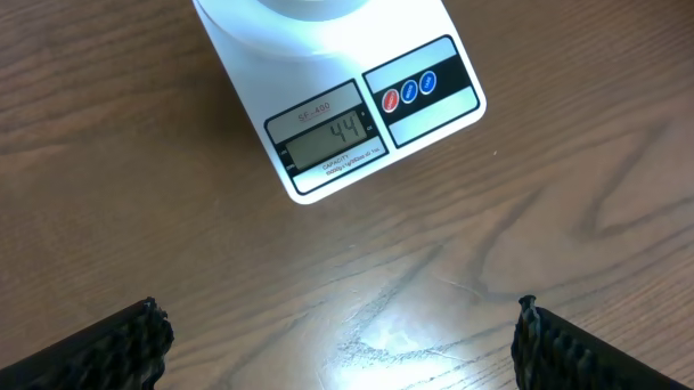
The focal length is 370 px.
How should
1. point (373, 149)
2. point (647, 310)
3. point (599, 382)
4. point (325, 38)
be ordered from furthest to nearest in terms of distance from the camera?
point (647, 310), point (373, 149), point (325, 38), point (599, 382)

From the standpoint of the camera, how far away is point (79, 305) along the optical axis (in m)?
0.248

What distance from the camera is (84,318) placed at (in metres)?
0.248

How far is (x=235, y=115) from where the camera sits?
26.2cm

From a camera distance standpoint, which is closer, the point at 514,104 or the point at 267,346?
the point at 267,346

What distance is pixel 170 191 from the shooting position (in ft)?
0.841

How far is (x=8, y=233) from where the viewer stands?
0.814 feet

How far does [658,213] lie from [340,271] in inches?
9.60

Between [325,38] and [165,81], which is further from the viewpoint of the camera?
[165,81]

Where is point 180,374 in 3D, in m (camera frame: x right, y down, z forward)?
(-0.114, 0.123, 0.250)

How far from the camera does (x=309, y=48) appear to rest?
9.13 inches

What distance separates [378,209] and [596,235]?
0.165m

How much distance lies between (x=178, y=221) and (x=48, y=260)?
0.091m

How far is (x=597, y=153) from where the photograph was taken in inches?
10.93

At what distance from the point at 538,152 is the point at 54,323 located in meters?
0.362

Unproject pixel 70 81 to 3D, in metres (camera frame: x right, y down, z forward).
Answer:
(-0.194, -0.080, 0.256)

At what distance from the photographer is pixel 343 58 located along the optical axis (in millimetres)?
245

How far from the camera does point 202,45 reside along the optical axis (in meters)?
0.263

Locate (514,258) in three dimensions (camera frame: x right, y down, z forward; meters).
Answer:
(0.122, 0.046, 0.269)

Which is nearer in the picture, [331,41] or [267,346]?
[331,41]

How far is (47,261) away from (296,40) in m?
0.225

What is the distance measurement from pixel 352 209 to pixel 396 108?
0.075m

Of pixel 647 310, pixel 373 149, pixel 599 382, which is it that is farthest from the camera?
pixel 647 310
